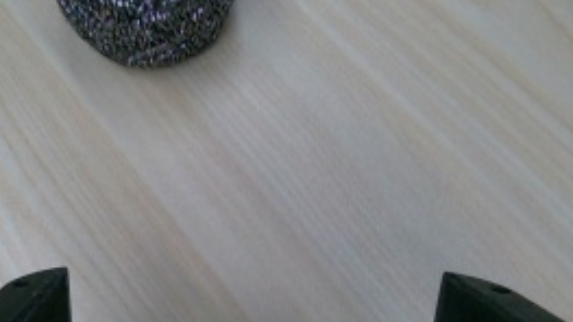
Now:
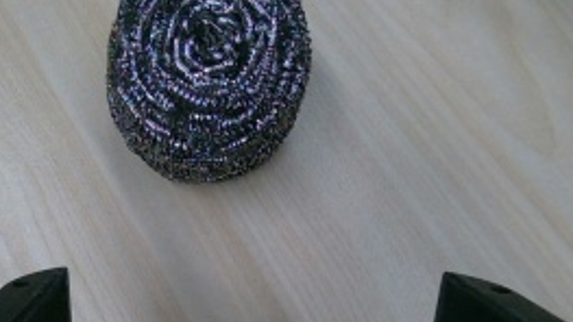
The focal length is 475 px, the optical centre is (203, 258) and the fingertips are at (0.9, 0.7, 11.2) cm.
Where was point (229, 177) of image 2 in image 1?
[184, 58]
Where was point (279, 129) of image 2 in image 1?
out of view
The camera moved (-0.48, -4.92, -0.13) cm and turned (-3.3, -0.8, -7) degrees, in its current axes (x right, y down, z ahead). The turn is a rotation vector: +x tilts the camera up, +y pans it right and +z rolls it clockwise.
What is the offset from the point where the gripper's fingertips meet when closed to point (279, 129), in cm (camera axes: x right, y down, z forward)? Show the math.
In image 1: out of view, so can't triangulate
Depth by eye ~ 13.1 cm
Right of the camera = (x - centre x) * depth / focal length = (279 - 203) * 13.1 / 475 = 2.1 cm
Down from the camera = (y - centre y) * depth / focal length = (129 - 258) * 13.1 / 475 = -3.6 cm
Offset = (right, down, depth) - fingertips = (2.1, -3.6, 13.1) - (0.9, 0.7, 11.2) = (1.2, -4.3, 1.9) cm
Between the fingers? no
